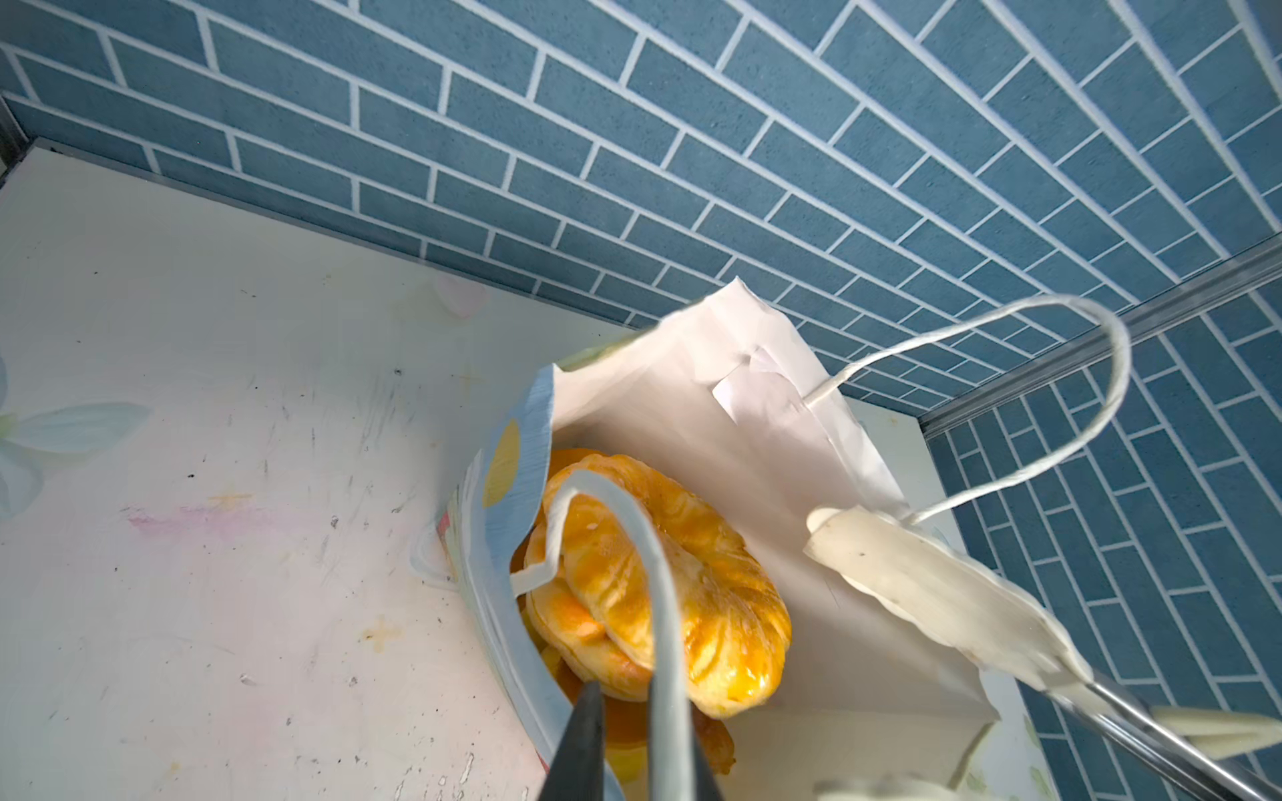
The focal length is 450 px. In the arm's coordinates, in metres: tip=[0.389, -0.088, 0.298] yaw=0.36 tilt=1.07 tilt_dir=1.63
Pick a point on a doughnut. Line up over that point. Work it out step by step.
Doughnut: at (598, 635)
Where the gripper would land: (422, 714)
Offset right in the image ≈ 0.033 m
Offset up in the image ≈ 0.023 m
Image right, in the arm's axes = (cos(yaw), sin(yaw)) = (cos(0.36), sin(0.36)) = (0.936, 0.352)
Image up, in the arm's axes = (-sin(yaw), cos(yaw)) = (-0.352, 0.936)
Move = offset right × image right + offset up × image up = 0.033 × (0.936, 0.352) + 0.023 × (-0.352, 0.936) = (0.023, 0.033) m
New position = tip + move = (0.389, -0.088) + (0.023, 0.033) = (0.412, -0.055) m
Distance to move = √(0.023² + 0.033²) = 0.040 m
Lined up before moving (within 0.02 m)? 0.040 ≥ 0.02, so no
